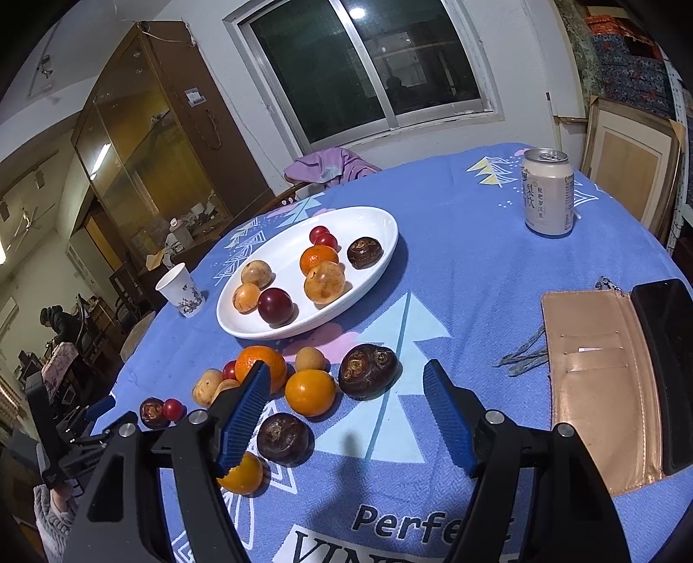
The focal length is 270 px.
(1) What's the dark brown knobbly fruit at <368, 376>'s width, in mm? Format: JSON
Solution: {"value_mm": 42}
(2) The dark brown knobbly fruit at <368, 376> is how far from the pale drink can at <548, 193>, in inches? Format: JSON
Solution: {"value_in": 9.8}
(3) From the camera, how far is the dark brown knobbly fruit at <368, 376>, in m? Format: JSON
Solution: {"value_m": 0.186}
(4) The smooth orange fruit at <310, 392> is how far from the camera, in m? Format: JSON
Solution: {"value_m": 0.182}
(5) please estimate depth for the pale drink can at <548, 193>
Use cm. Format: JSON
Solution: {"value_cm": 20.1}
